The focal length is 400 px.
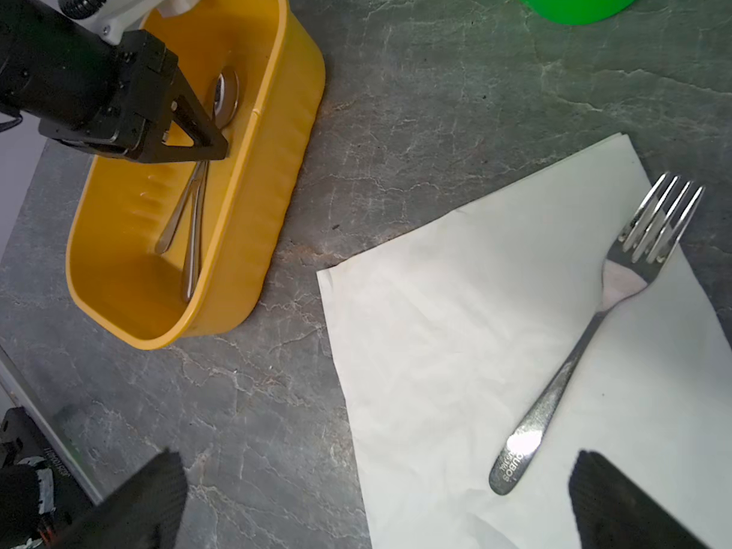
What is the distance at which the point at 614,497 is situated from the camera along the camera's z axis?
3.04 inches

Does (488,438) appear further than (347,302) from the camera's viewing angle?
No

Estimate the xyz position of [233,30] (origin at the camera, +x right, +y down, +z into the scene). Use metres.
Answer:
(-0.111, -0.193, 0.332)

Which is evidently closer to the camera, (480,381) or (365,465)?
(480,381)

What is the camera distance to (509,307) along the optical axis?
0.22 meters

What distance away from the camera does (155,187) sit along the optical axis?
0.36m

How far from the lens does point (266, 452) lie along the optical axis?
11.28 inches

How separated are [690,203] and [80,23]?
33.9 cm

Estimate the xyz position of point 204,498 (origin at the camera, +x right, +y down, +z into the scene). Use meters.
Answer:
(-0.116, 0.151, 0.308)

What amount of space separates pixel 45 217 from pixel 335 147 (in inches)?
15.91

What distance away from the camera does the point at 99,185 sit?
32.5 cm

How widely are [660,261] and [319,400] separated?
0.20 m

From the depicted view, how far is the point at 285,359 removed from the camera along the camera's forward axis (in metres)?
0.29

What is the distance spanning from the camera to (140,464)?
346mm

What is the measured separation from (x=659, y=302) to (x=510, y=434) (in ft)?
0.30

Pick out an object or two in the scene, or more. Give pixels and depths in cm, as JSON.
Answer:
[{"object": "white paper napkin", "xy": [449, 347], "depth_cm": 23.1}, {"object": "silver fork", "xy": [599, 321], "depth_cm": 19.5}, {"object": "yellow tray", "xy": [269, 179], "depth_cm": 26.6}]

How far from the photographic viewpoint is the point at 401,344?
24.5 centimetres

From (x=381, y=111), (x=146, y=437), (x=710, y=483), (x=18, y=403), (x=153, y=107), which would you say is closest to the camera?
(x=710, y=483)
